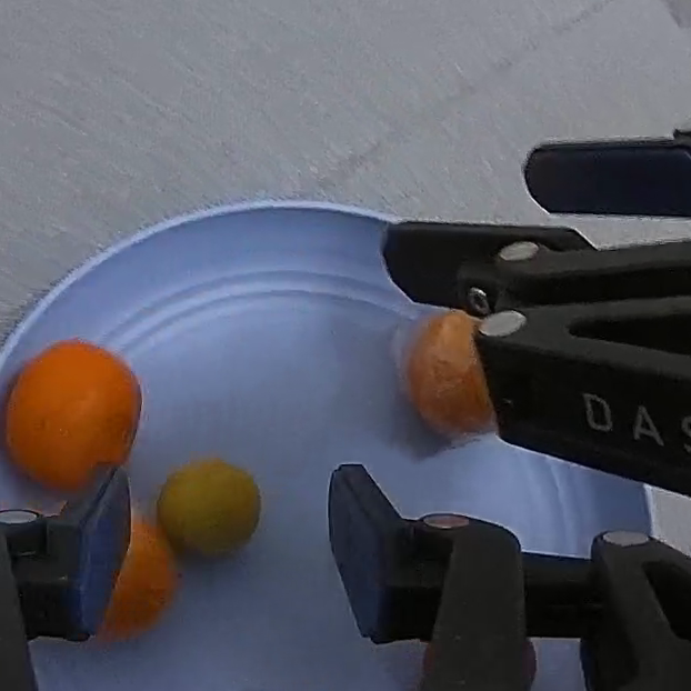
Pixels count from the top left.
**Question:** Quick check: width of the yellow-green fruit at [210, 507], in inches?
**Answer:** ~1.1 in.

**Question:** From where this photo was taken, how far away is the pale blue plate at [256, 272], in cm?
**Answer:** ~25.5 cm.

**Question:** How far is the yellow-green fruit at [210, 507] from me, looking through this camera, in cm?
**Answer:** ~20.8 cm.

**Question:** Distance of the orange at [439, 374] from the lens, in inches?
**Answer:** ~9.0 in.

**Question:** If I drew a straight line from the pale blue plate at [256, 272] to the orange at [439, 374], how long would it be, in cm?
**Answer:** ~6.5 cm.

